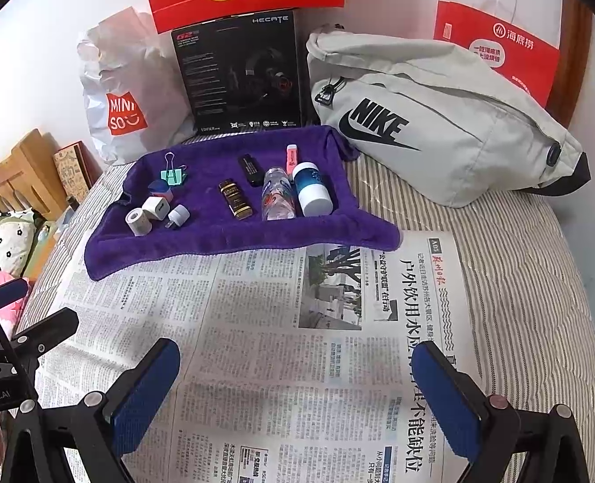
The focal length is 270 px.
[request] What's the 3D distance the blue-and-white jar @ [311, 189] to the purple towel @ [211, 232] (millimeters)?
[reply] Approx. 125 mm.
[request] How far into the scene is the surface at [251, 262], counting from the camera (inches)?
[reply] Approx. 12.0 in.
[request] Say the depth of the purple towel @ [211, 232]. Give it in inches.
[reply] Approx. 11.4 in.
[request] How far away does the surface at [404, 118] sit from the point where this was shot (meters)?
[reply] Approx. 0.309 m.
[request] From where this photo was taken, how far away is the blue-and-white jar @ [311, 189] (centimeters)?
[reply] Approx. 31.4 cm.
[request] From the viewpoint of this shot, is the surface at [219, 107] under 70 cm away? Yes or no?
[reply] Yes.
